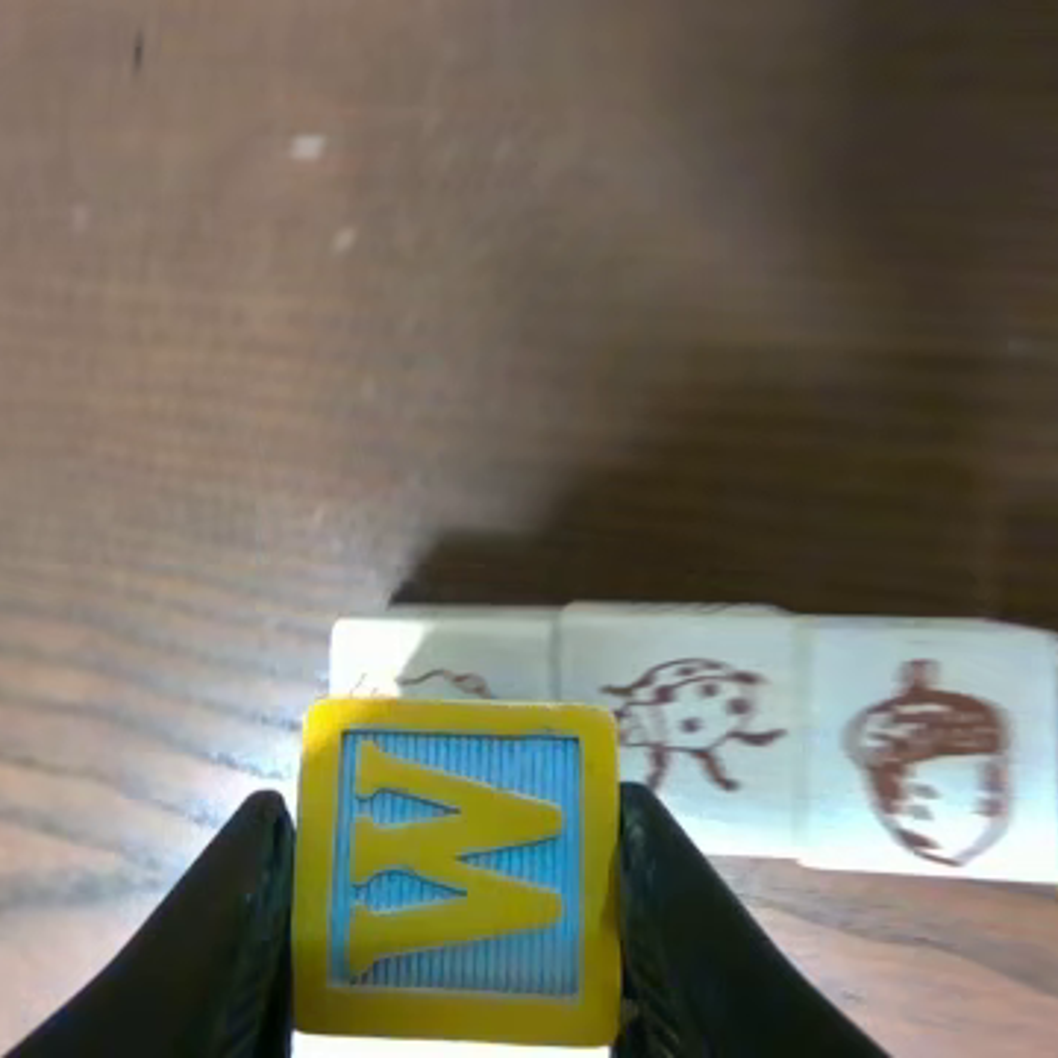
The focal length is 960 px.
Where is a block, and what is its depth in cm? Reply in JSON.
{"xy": [459, 792], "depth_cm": 8.6}
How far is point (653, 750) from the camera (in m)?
0.121
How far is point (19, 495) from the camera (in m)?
0.173
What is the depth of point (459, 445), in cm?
15.8
